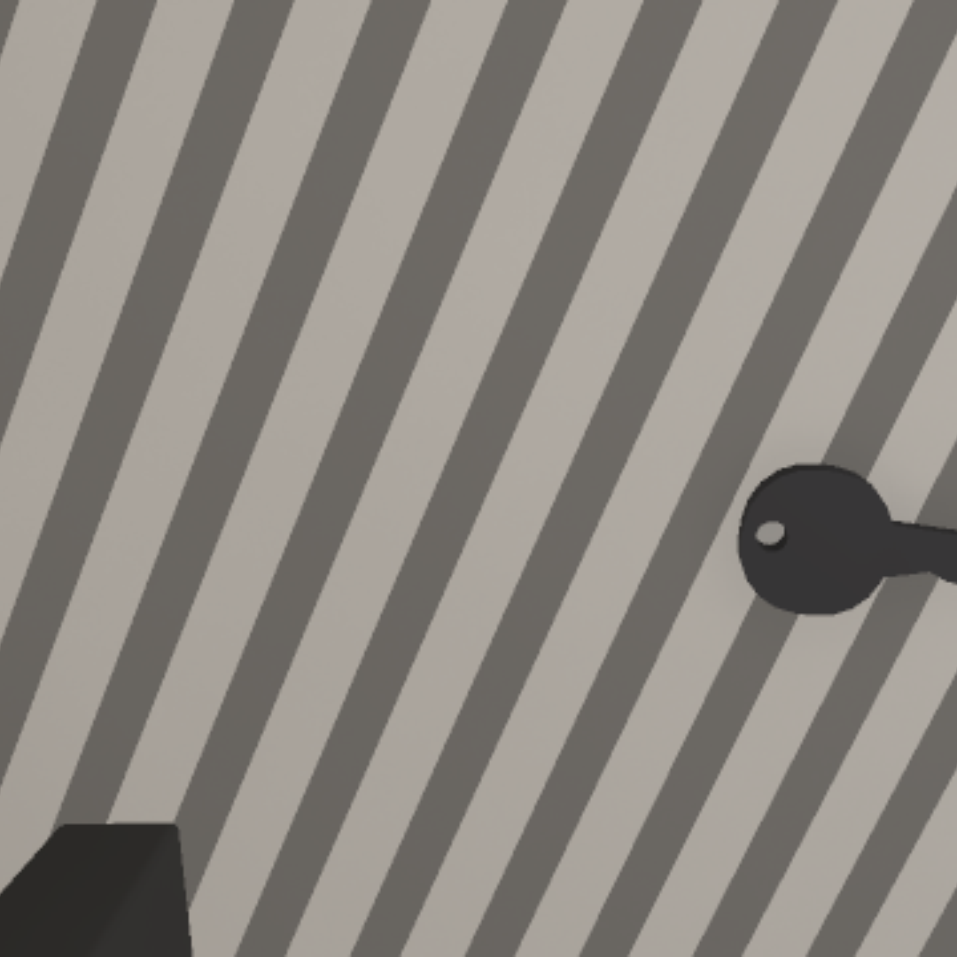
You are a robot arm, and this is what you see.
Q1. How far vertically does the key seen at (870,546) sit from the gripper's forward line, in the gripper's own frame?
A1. Up by 10 mm

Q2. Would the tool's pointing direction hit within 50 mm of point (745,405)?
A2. Yes

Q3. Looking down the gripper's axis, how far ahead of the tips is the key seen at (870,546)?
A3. About 74 mm

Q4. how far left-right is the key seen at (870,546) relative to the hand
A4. Right by 28 mm

